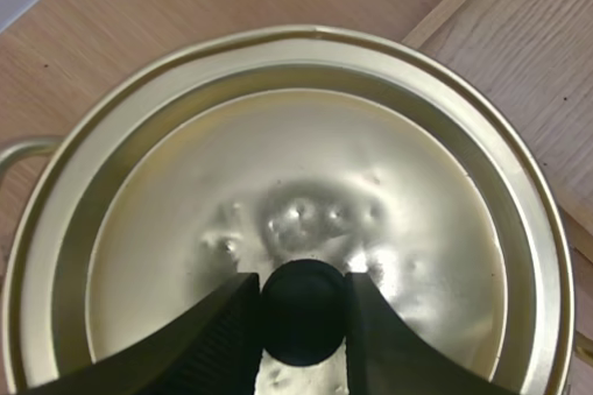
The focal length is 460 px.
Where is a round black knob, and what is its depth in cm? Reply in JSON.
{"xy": [303, 311], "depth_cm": 12.2}
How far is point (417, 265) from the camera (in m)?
0.147
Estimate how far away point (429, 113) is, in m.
0.146
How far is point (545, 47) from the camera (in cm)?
22.8
